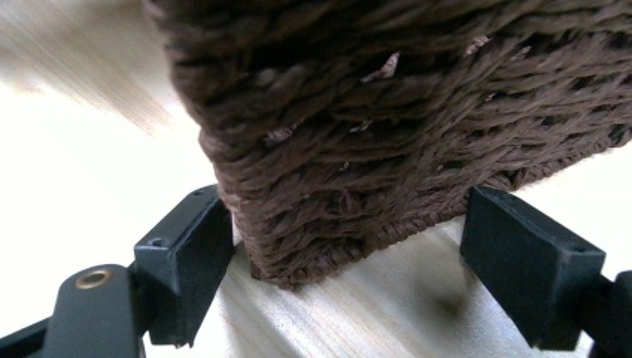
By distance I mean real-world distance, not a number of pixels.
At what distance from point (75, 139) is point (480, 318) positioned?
0.153 meters

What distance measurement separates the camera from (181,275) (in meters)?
0.061

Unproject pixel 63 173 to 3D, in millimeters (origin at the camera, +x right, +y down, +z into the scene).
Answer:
(-91, -2, 116)

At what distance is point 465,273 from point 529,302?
0.033 m

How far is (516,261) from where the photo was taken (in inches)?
2.76

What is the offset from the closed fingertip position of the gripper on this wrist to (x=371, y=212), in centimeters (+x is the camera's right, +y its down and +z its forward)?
(0.3, 0.1, -4.4)

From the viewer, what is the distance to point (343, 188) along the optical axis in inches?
2.15

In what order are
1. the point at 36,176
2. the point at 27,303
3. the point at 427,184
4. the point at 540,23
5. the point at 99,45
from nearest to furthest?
the point at 540,23
the point at 427,184
the point at 27,303
the point at 36,176
the point at 99,45

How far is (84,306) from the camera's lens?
0.162ft

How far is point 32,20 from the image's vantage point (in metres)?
0.160

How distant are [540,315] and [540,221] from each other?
0.75 inches

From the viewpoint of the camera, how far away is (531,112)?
6.4cm

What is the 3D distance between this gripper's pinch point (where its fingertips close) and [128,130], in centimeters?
8.6

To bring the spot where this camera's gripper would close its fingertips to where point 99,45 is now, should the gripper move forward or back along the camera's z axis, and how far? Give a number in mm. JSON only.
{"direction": "forward", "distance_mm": 38}

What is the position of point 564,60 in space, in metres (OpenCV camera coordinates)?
(0.043, -0.021, 0.056)

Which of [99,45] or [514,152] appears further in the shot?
[99,45]

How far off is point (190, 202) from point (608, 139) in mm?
137

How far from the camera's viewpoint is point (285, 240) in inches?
2.49

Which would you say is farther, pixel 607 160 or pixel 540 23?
pixel 607 160

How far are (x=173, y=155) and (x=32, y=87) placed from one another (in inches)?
3.04

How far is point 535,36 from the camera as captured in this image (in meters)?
0.051

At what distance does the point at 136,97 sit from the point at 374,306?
122mm

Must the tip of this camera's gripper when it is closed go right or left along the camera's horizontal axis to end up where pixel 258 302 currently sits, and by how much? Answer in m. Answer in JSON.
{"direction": "left", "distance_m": 0.026}

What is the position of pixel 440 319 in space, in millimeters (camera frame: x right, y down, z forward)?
(36, 40, 92)

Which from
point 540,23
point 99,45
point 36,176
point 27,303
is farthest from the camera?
point 99,45

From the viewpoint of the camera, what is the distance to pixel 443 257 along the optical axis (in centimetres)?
10.1

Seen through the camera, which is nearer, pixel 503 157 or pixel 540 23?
pixel 540 23
